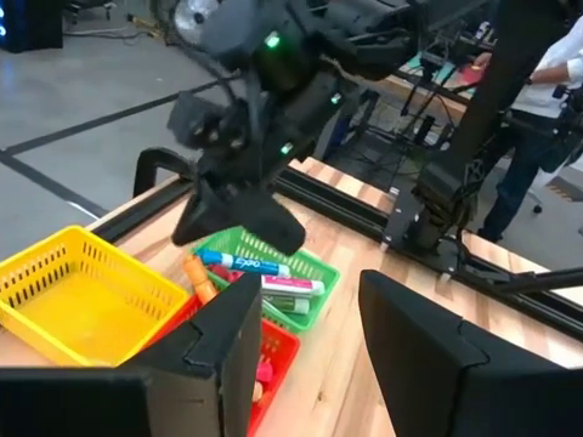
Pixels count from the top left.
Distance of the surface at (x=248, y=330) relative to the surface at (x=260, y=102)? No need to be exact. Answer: Approx. 26 cm
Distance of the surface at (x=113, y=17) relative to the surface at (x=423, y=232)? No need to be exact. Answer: Approx. 443 cm
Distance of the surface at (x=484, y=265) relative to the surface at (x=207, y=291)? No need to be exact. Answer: Approx. 49 cm
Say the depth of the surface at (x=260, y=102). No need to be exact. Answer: Approx. 31 cm
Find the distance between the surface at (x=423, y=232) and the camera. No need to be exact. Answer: Approx. 63 cm
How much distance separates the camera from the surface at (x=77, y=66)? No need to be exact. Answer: Approx. 292 cm
